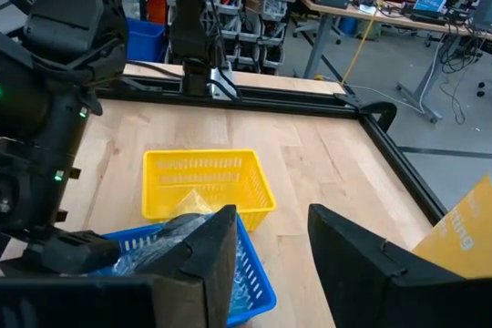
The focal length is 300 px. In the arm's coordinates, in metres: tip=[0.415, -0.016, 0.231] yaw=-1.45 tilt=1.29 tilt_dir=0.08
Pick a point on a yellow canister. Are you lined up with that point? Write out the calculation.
Yellow canister: pixel (476, 244)
Spot straight below the gripper: below the image
Offset right in the image ≈ 0.193 m
Offset up in the image ≈ 0.074 m
Image right, in the arm's axes = (cos(yaw), sin(yaw)) = (cos(-1.45), sin(-1.45)) = (0.121, -0.993)
Image up, in the arm's axes = (-sin(yaw), cos(yaw)) = (0.993, 0.121)
Move = offset right × image right + offset up × image up = 0.193 × (0.121, -0.993) + 0.074 × (0.993, 0.121) = (0.097, -0.183) m
Goal = tip + move = (0.415, -0.016) + (0.097, -0.183) = (0.512, -0.199) m
Length of the move = √(0.097² + (-0.183)²) = 0.207 m
Lined up (within 0.02 m)? 0.207 ≥ 0.02, so no
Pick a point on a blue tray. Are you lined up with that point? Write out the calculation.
Blue tray: pixel (133, 238)
Spot straight below the gripper: below the image
Offset right in the image ≈ -0.093 m
Offset up in the image ≈ 0.110 m
Image right, in the arm's axes = (cos(yaw), sin(yaw)) = (cos(-1.45), sin(-1.45)) = (0.121, -0.993)
Image up, in the arm's axes = (-sin(yaw), cos(yaw)) = (0.993, 0.121)
Move = offset right × image right + offset up × image up = -0.093 × (0.121, -0.993) + 0.110 × (0.993, 0.121) = (0.098, 0.106) m
Goal = tip + move = (0.415, -0.016) + (0.098, 0.106) = (0.513, 0.090) m
Length of the move = √(0.098² + 0.106²) = 0.144 m
Lined up (within 0.02 m)? 0.144 ≥ 0.02, so no
